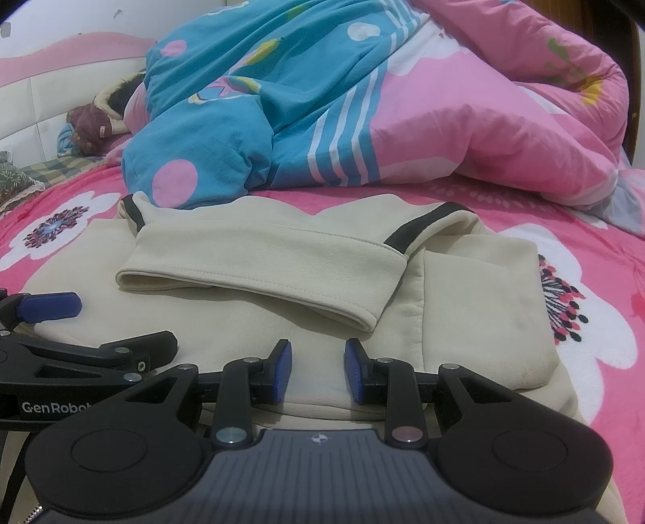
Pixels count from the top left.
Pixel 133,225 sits 27.1 centimetres from the camera.
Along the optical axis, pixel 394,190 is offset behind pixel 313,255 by 15.0 centimetres.
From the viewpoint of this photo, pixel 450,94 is 28.6 centimetres away.
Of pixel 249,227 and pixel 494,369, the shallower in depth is pixel 494,369.
